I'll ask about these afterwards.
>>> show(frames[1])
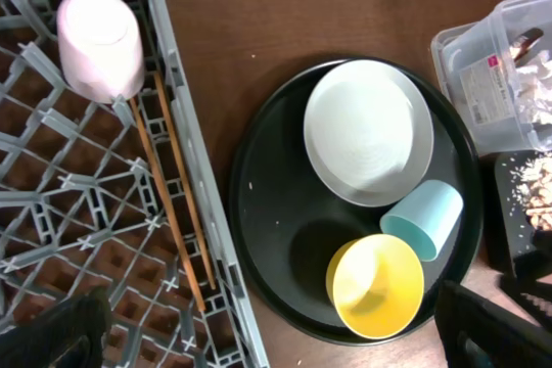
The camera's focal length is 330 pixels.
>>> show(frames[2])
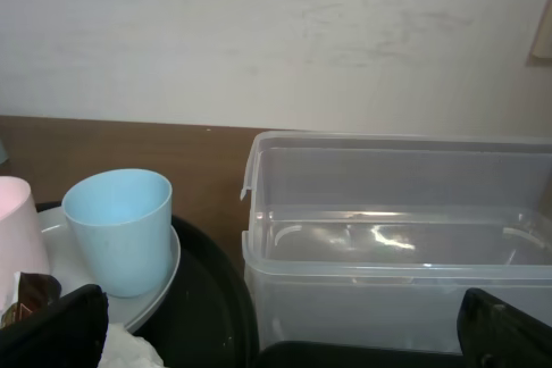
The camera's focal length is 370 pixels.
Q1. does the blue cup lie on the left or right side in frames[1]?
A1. right

